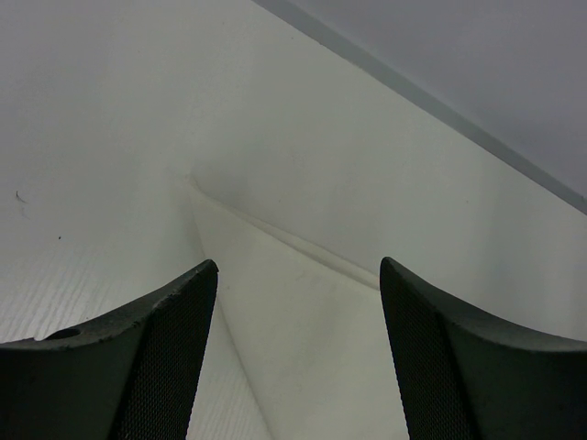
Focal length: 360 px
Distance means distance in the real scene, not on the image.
How far does the point at (348, 342) sit from the point at (371, 300)?
approximately 4.1 centimeters
So how far away from us is the point at (100, 238) in this picture?
approximately 23.8 centimeters
The point at (371, 300): less than 50 centimeters from camera? Return a boolean.
true
I want the one farther from the camera, the point at (348, 342) or the point at (482, 343).
the point at (348, 342)
Which of the point at (376, 263) or the point at (171, 50) is the shorter distance from the camera?
the point at (171, 50)
